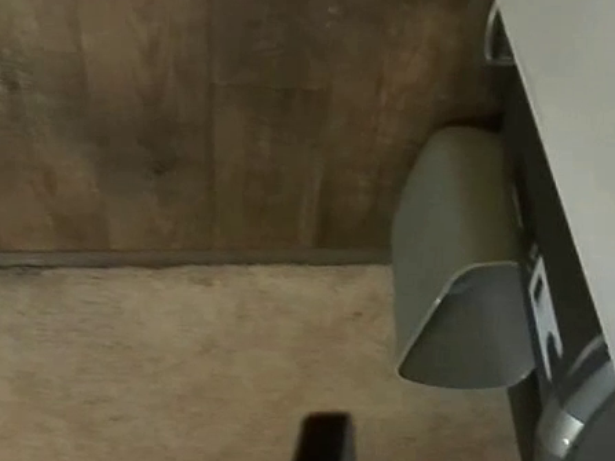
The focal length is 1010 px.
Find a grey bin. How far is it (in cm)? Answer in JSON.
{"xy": [456, 237], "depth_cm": 124.4}
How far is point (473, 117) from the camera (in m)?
1.395
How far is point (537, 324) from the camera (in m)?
1.023
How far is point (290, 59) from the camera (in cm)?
126.8
